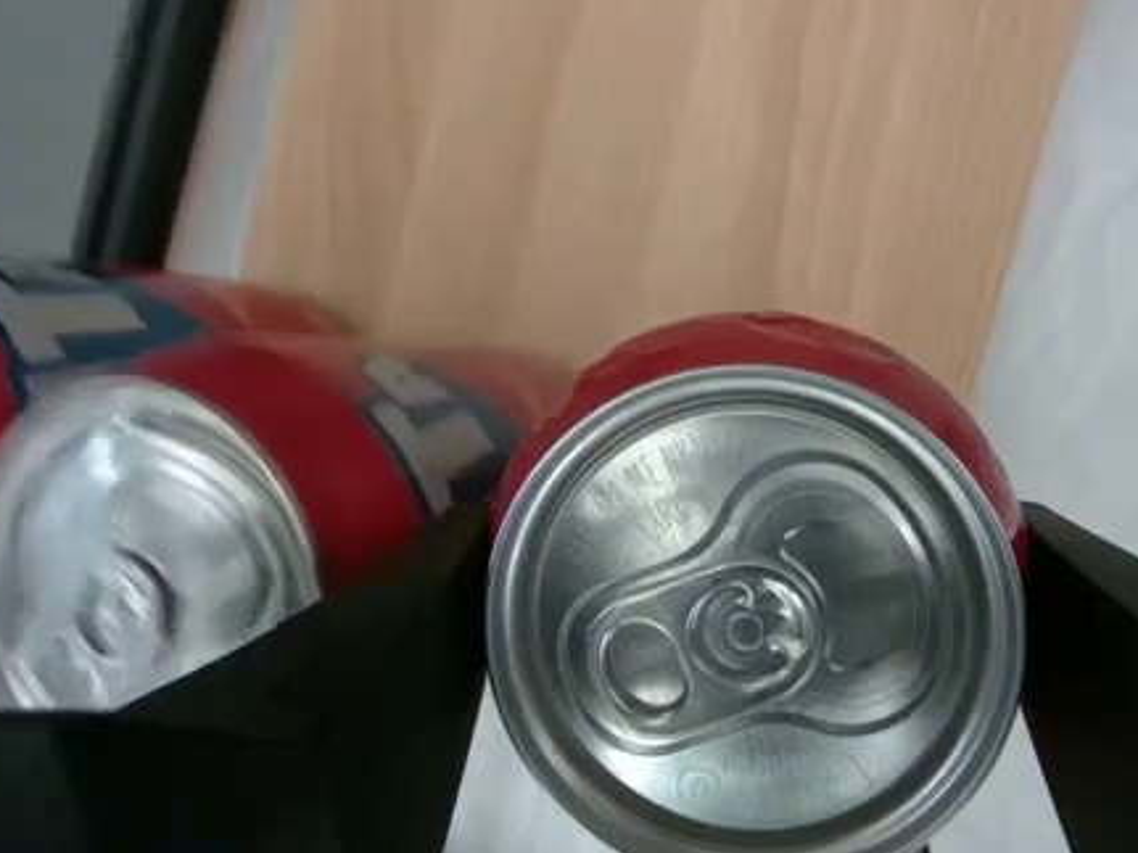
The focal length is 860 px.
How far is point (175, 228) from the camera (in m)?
0.283
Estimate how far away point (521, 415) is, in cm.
16.2
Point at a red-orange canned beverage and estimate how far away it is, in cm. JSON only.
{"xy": [756, 595], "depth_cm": 8.4}
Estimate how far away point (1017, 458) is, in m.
0.239
